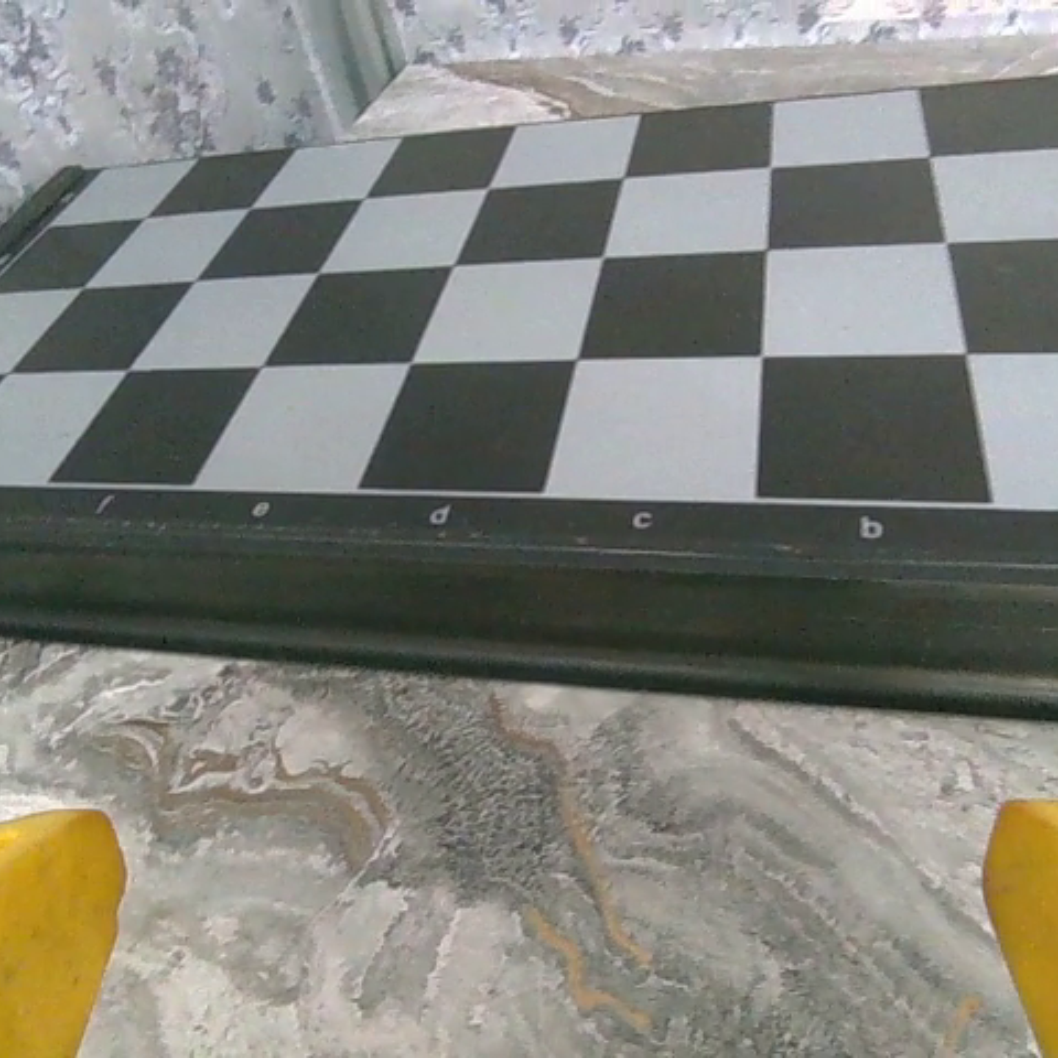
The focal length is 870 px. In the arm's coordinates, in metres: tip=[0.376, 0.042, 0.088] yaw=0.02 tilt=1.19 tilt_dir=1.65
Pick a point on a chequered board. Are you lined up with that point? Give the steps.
Chequered board: pixel (547, 331)
Where the gripper would land, going straight down: (611, 1021)
Error right in the picture ≈ -0.003 m
Error up in the picture ≈ 0.133 m
Picture right, in the arm's axes = (cos(yaw), sin(yaw)) = (cos(0.02), sin(0.02)) = (1.000, 0.020)
Picture up, in the arm's axes = (-sin(yaw), cos(yaw)) = (-0.020, 1.000)
Move = error right × picture right + error up × picture up = -0.003 × (1.000, 0.020) + 0.133 × (-0.020, 1.000) = (-0.006, 0.133) m
Target = tip + move = (0.376, 0.042) + (-0.006, 0.133) = (0.370, 0.175) m
Distance to move = √((-0.006)² + 0.133²) = 0.133 m
Lined up (within 0.02 m)? 0.133 ≥ 0.02, so no
